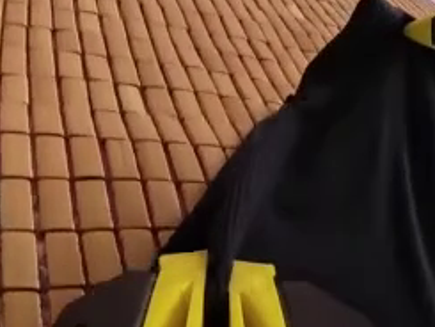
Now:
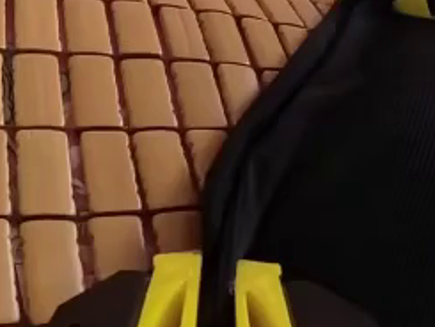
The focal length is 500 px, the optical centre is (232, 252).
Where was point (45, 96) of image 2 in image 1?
[21, 210]
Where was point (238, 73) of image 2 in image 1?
[161, 188]
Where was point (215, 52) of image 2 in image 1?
[146, 172]
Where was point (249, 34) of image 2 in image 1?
[174, 156]
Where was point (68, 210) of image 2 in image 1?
[35, 285]
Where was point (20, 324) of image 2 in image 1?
out of view
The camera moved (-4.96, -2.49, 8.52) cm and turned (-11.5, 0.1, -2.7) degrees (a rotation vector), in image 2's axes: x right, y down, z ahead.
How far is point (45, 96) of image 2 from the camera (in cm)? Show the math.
In image 1: (21, 210)
Lens distortion: too large to triangulate
Estimated depth ~ 20.1 cm
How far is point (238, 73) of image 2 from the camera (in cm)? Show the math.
In image 1: (161, 188)
Lens distortion: too large to triangulate
Estimated depth ~ 25.0 cm
